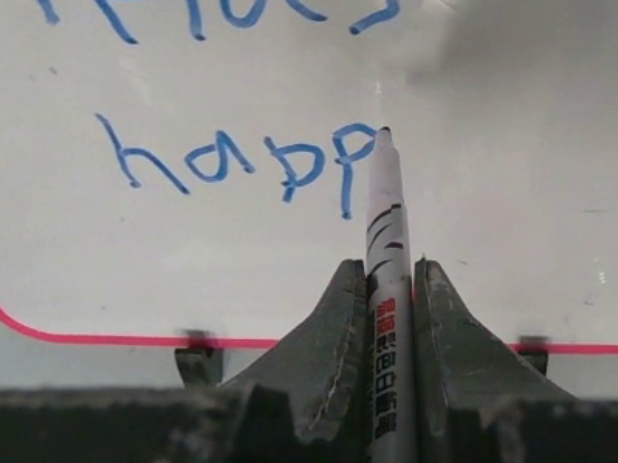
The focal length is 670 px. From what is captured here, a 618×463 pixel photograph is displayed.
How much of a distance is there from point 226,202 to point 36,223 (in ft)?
0.27

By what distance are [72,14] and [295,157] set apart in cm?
8.1

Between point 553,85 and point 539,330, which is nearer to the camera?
point 553,85

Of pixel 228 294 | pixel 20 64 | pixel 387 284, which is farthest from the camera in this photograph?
pixel 228 294

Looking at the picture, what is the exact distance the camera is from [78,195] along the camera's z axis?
10.35 inches

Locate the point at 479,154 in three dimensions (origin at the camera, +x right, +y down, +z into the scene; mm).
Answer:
(57, -26, 216)

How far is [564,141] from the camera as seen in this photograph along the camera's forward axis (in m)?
0.21

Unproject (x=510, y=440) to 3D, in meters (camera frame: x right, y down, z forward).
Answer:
(0.010, 0.010, 0.032)

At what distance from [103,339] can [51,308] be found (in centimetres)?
2.8

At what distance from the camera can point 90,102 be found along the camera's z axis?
0.23m

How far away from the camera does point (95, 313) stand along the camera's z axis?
31.6 cm

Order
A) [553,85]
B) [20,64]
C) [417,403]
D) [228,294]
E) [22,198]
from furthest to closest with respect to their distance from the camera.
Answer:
1. [228,294]
2. [22,198]
3. [20,64]
4. [553,85]
5. [417,403]

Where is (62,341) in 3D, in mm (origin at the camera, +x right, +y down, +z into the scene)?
(-115, 52, 336)

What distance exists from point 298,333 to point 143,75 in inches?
5.61

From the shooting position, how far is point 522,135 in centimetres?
20.8

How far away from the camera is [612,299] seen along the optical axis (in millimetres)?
255

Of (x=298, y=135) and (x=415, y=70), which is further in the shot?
(x=298, y=135)

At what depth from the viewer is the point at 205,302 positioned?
0.981ft

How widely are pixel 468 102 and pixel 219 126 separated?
83mm

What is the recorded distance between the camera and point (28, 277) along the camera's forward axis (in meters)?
0.30

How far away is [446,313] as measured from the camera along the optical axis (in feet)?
0.34

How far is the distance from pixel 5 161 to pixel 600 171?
211 mm

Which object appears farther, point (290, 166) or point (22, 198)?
point (22, 198)
